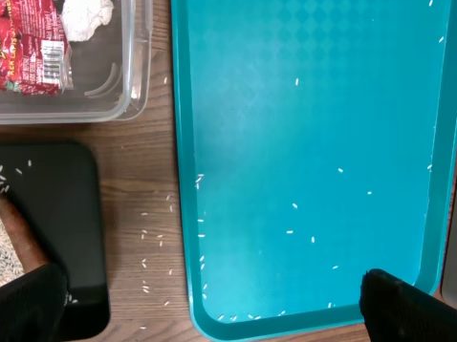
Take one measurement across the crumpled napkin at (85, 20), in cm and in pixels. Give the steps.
Physical span: about 3.7 cm
Edge pixels: (62, 20), (110, 20)
Apparent span = 110 - 62 = 48 px
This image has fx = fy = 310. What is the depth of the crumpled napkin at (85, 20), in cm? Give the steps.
Depth = focal length * physical span / apparent span = 310 * 3.7 / 48 = 23.9 cm
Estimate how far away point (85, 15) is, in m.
0.250
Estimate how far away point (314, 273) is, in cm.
35.9
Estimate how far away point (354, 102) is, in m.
0.324
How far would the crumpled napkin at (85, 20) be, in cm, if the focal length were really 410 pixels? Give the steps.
Depth = focal length * physical span / apparent span = 410 * 3.7 / 48 = 31.6 cm
